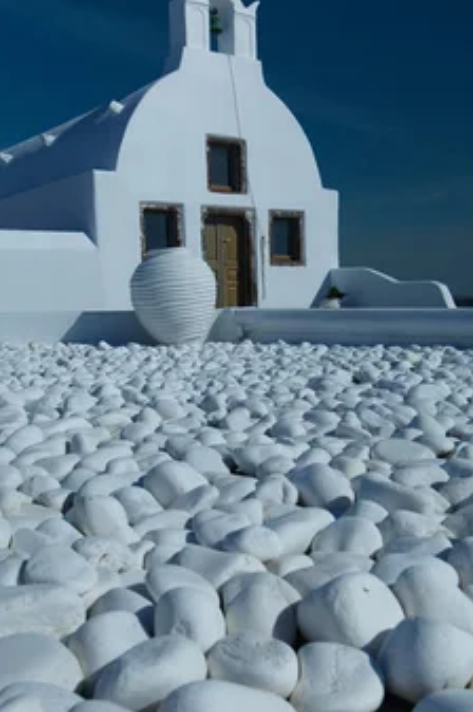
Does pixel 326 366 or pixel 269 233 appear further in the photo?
pixel 269 233

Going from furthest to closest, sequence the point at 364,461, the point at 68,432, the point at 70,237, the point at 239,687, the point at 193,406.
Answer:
the point at 70,237, the point at 193,406, the point at 68,432, the point at 364,461, the point at 239,687

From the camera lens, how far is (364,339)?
6.73 metres

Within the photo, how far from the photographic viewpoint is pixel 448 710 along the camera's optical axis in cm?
81

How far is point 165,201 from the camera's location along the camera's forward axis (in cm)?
1002

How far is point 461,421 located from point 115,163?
7902 millimetres

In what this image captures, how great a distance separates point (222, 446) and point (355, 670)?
4.30ft

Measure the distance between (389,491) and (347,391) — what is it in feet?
5.52

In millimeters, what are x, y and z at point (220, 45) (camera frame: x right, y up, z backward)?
(-205, 4076, -11022)

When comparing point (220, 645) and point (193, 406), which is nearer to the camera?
point (220, 645)

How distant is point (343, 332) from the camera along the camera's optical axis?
6927 mm

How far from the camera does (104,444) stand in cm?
225

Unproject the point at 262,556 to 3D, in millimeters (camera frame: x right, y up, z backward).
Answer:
(44, -336, -1342)

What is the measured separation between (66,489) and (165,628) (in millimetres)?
799

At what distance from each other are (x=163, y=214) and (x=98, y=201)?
106 cm

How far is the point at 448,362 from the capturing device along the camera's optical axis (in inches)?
189

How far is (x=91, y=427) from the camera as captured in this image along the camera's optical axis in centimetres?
252

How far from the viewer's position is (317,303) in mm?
11135

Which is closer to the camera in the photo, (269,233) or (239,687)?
(239,687)

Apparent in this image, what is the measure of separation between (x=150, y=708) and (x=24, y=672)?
0.16 meters

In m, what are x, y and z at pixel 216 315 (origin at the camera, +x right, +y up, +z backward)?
(-0.19, 0.38, -7.79)

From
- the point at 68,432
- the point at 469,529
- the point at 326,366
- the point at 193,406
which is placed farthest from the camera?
the point at 326,366

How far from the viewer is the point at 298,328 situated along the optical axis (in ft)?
23.7
